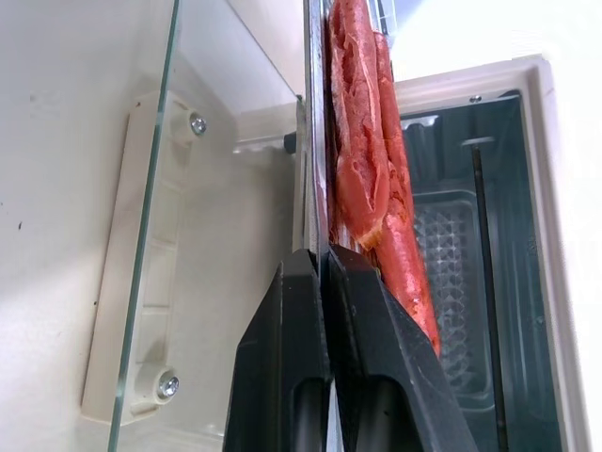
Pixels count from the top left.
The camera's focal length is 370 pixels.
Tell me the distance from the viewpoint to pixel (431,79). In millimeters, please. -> 237 mm from the camera.
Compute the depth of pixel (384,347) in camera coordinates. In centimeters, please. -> 6 cm from the camera.
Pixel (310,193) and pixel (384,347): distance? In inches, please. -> ~2 in
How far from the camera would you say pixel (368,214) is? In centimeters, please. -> Its depth is about 10 cm.
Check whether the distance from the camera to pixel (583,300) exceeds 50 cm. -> No
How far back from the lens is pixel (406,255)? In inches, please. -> Estimated at 4 in.
